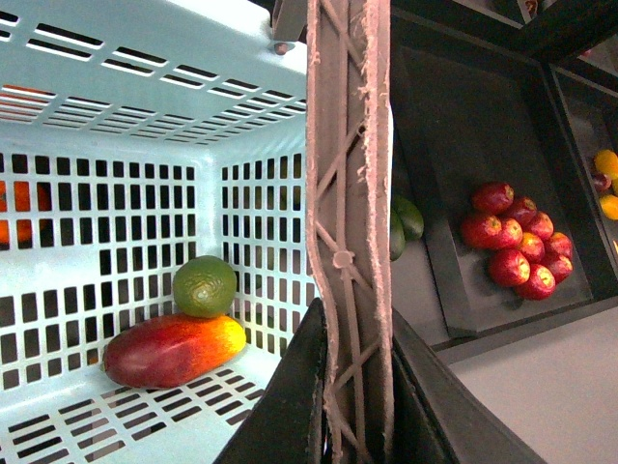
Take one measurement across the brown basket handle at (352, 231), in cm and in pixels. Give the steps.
Physical span ≈ 1.6 cm
Endpoints: (306, 232), (388, 231)
Span in the image = √((388 − 306)² + (232 − 231)²) = 82 px
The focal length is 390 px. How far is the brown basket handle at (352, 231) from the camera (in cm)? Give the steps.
Depth = focal length × physical span / span in the image = 390 × 1.6 / 82 = 7.6 cm
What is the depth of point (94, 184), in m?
0.32
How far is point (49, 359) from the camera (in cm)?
30.5
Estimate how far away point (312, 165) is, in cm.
7.8
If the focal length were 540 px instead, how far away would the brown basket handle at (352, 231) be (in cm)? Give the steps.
Depth = focal length × physical span / span in the image = 540 × 1.6 / 82 = 10.5 cm
